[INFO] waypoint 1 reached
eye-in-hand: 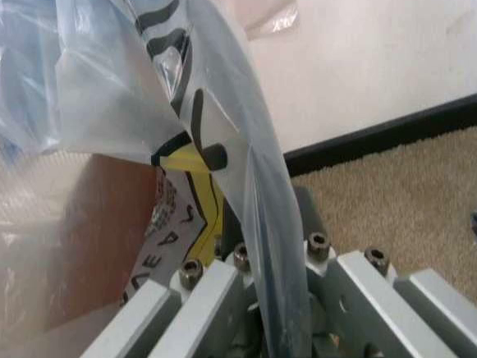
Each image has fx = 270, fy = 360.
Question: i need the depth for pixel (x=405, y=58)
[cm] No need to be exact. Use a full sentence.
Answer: Along the camera's viewing axis, pixel (x=405, y=58) is 39cm out.

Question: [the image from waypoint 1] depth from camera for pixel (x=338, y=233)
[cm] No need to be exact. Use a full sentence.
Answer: Pixel (x=338, y=233) has a depth from the camera of 44cm.

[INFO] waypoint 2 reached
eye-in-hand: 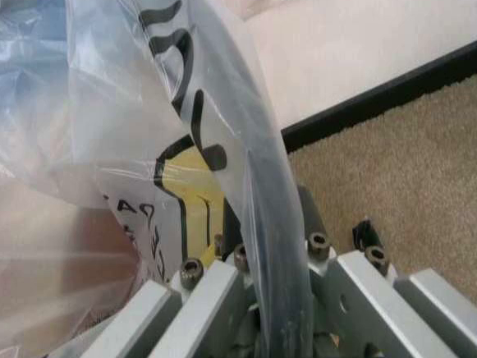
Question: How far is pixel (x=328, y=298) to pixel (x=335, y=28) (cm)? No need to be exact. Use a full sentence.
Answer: The 3D distance between pixel (x=328, y=298) and pixel (x=335, y=28) comes to 38cm.

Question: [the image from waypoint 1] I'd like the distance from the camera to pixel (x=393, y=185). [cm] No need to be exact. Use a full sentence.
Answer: The scene depth at pixel (x=393, y=185) is 45cm.

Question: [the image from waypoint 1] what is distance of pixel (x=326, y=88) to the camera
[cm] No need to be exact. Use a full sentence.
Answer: Along the camera's viewing axis, pixel (x=326, y=88) is 41cm out.

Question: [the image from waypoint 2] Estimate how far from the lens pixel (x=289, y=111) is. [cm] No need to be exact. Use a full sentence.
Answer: From the lens, pixel (x=289, y=111) is about 48cm away.

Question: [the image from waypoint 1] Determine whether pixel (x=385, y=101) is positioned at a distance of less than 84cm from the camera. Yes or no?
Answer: yes

